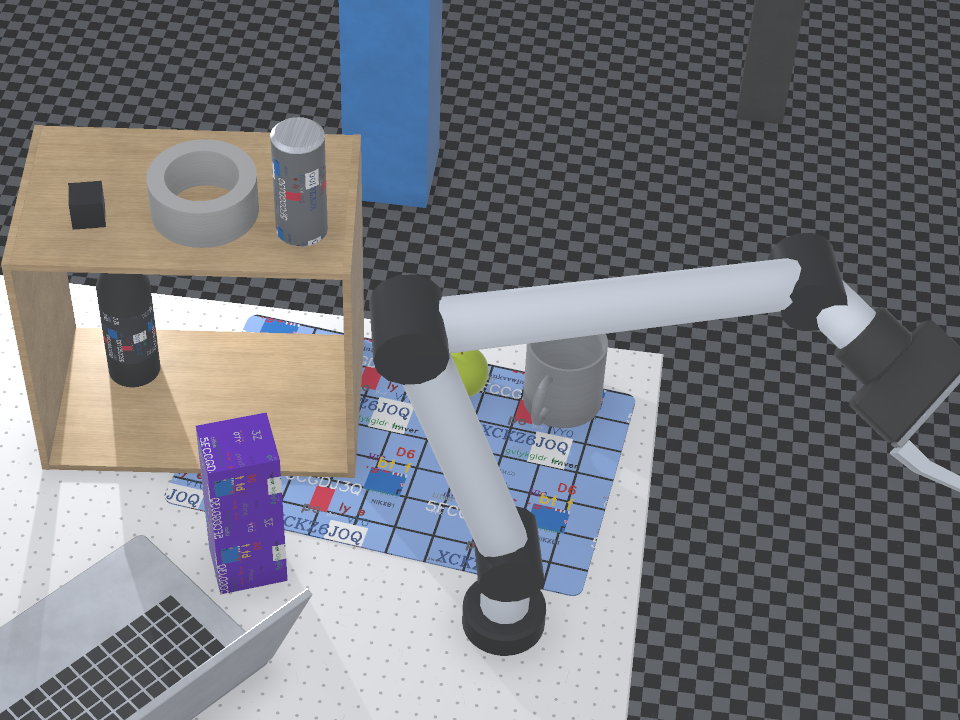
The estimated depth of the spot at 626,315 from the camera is 1.9 m.
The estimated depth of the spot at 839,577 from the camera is 3.2 m.
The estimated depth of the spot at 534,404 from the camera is 2.3 m.
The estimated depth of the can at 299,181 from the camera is 2.0 m.
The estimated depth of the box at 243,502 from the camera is 2.1 m.
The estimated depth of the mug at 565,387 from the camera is 2.3 m.
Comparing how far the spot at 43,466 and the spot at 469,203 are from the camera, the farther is the spot at 469,203.
